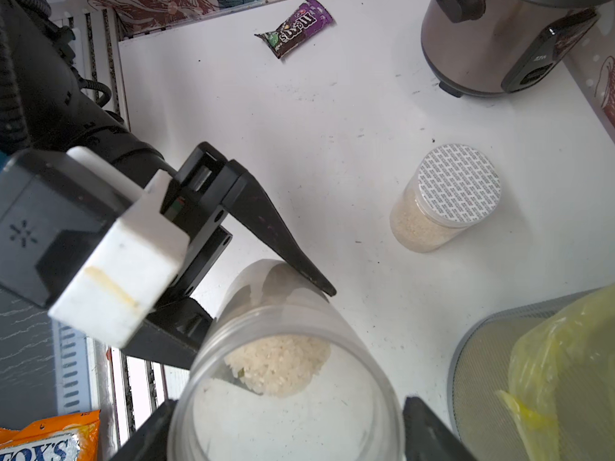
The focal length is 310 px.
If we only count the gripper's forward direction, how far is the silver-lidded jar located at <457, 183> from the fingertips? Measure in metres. 0.245 metres.
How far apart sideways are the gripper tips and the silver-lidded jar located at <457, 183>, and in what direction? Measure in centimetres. Right: 16.6 centimetres.
